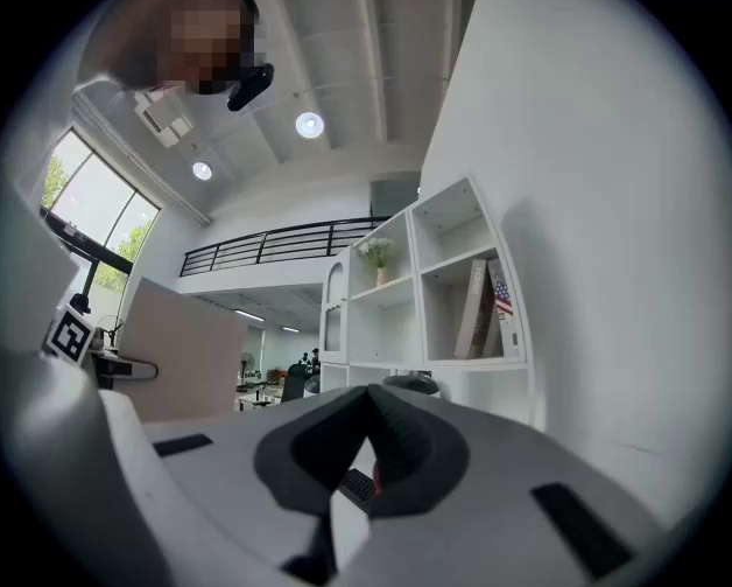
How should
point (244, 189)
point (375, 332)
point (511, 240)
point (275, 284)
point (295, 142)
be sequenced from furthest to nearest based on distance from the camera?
point (244, 189), point (295, 142), point (275, 284), point (375, 332), point (511, 240)

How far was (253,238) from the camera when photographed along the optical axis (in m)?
3.45

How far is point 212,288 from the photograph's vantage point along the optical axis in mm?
3017

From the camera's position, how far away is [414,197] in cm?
361.7

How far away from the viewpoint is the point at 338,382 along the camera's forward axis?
95.4 cm

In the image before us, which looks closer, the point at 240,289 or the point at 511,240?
the point at 511,240

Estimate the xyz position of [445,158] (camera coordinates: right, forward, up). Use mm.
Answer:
(676, 1203, 1158)

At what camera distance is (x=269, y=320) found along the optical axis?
578.4cm

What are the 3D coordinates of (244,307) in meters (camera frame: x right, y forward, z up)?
(-3.563, 4.546, -0.403)

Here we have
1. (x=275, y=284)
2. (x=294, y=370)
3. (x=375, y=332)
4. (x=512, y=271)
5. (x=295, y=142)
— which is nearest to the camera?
(x=512, y=271)

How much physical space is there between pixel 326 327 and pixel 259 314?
5240 mm

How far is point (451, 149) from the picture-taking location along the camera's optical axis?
1084 mm

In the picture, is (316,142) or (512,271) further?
(316,142)

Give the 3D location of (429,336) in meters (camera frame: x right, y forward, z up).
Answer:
(0.201, 0.528, -0.137)

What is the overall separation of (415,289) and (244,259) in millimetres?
3950

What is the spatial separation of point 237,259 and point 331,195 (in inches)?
97.67

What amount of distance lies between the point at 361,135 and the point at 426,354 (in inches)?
212.06

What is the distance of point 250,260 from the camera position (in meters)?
3.28

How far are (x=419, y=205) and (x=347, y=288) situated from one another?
517 mm

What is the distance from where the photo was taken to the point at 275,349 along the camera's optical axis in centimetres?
693.9

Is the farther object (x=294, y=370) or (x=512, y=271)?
(x=294, y=370)

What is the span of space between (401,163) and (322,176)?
1.90 meters

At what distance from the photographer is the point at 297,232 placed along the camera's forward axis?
332.2 centimetres
